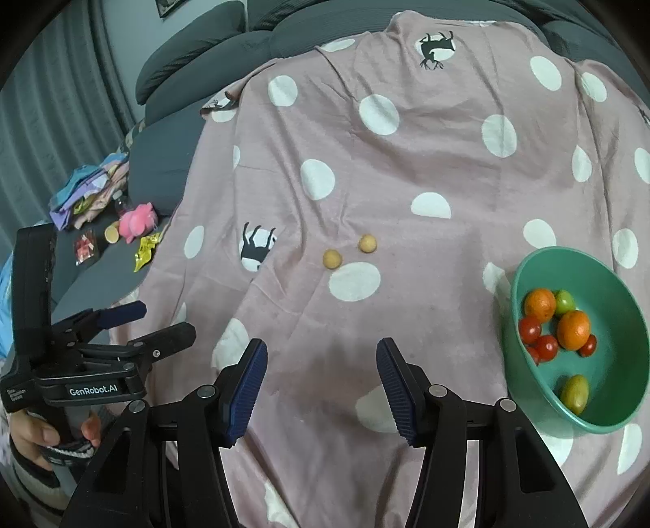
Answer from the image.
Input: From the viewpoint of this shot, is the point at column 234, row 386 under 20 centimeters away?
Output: yes
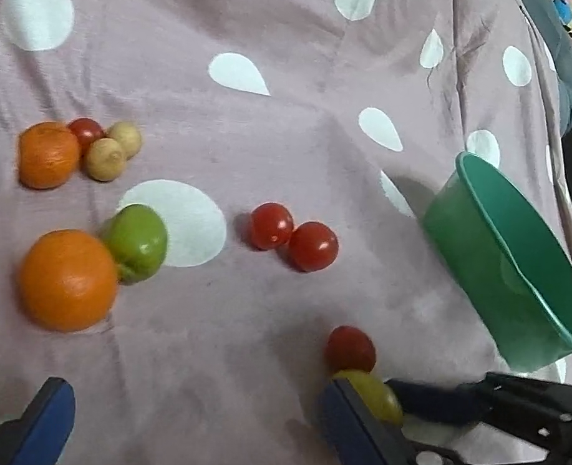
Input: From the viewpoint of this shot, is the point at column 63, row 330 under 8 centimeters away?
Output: no
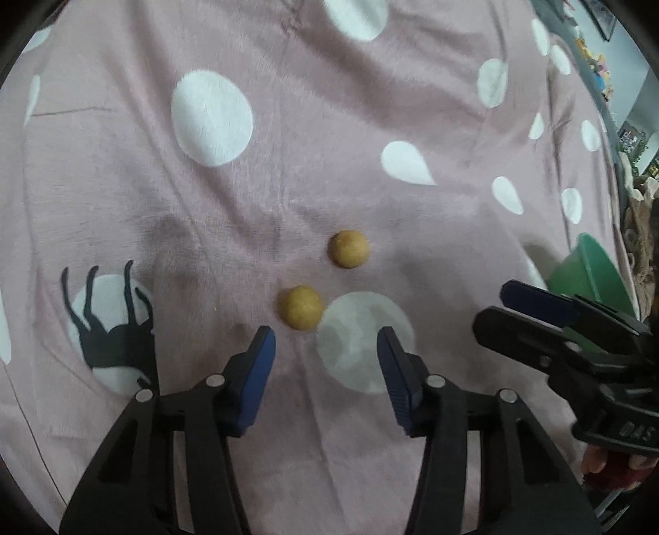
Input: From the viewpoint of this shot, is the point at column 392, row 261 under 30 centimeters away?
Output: yes
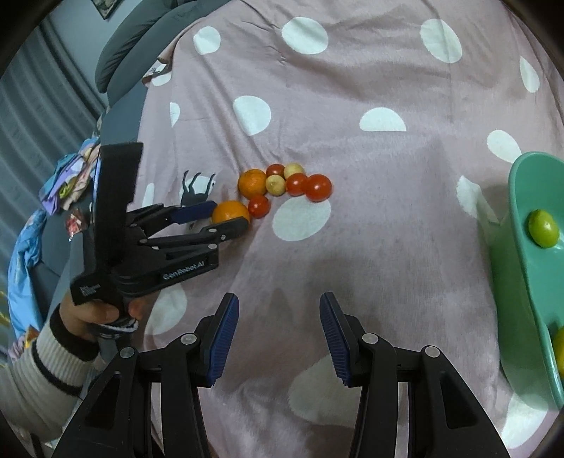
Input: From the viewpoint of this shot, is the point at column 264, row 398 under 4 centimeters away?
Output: no
